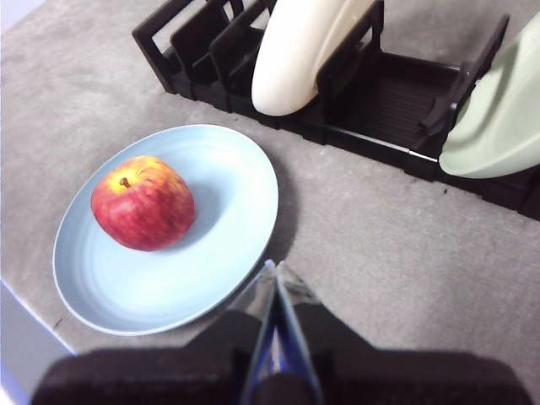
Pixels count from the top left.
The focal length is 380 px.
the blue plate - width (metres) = 0.19
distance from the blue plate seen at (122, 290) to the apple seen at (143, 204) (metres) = 0.08
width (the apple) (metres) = 0.07
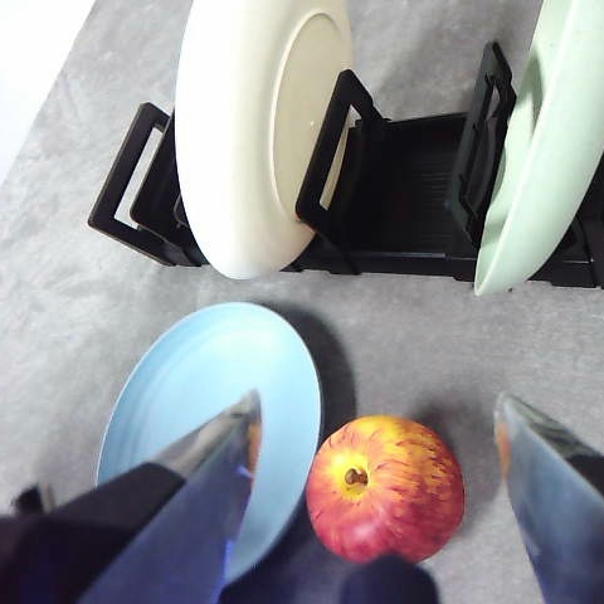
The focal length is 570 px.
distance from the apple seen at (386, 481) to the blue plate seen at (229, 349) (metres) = 0.22
